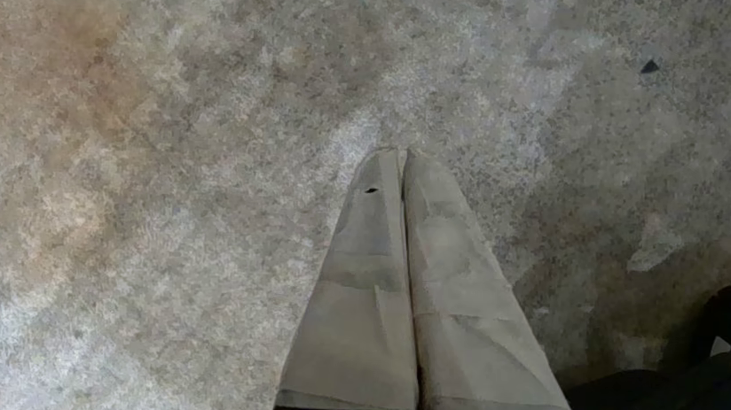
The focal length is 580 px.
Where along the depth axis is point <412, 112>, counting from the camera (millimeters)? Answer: Roughly 495 millimeters
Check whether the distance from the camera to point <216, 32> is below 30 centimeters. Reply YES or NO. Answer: NO
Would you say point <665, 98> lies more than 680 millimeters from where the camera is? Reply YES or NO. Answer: NO
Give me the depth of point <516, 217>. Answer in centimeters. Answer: Roughly 51.5 centimeters
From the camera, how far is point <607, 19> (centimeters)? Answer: Roughly 47.8 centimeters
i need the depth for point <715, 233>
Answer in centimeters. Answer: Roughly 51.7 centimeters
